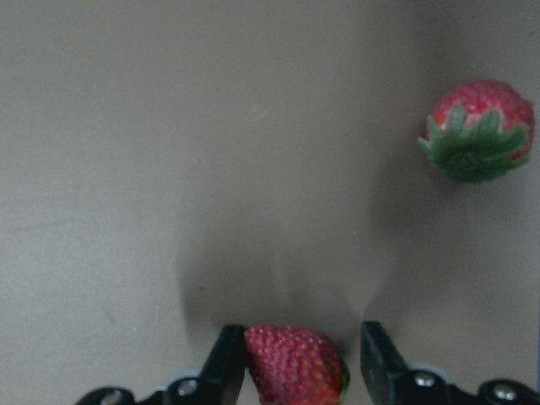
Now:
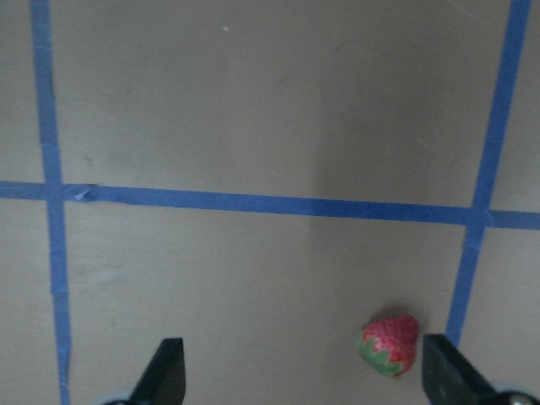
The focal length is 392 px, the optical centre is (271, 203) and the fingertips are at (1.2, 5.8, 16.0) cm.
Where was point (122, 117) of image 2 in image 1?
out of view
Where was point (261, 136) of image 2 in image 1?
out of view
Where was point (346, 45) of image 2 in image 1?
out of view
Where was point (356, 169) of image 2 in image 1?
out of view
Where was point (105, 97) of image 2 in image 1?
out of view
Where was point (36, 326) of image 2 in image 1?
out of view
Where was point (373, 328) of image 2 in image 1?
[452, 98]
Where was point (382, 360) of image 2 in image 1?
[493, 127]
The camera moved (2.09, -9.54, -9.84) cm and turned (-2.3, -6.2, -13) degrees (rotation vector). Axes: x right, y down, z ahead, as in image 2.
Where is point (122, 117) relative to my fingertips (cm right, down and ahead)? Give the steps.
Match in image 1: out of view, so can't triangulate
Depth ≈ 20.8 cm
Right of the camera = (x − centre x) × depth ÷ focal length = (122 − 271) × 20.8 ÷ 392 = -7.9 cm
Down from the camera = (y − centre y) × depth ÷ focal length = (117 − 203) × 20.8 ÷ 392 = -4.6 cm
From the fingertips = (right, down, depth) − fingertips = (-7.9, -4.6, 20.8) − (1.2, 5.8, 16.0) = (-9.1, -10.4, 4.8) cm
Is that point where the fingertips would close? no
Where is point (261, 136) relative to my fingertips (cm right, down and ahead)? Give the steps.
Match in image 1: out of view, so can't triangulate
Depth ≈ 20.8 cm
Right of the camera = (x − centre x) × depth ÷ focal length = (261 − 271) × 20.8 ÷ 392 = -0.5 cm
Down from the camera = (y − centre y) × depth ÷ focal length = (136 − 203) × 20.8 ÷ 392 = -3.6 cm
From the fingertips = (right, down, depth) − fingertips = (-0.5, -3.6, 20.8) − (1.2, 5.8, 16.0) = (-1.7, -9.4, 4.8) cm
Is that point where the fingertips would close? no
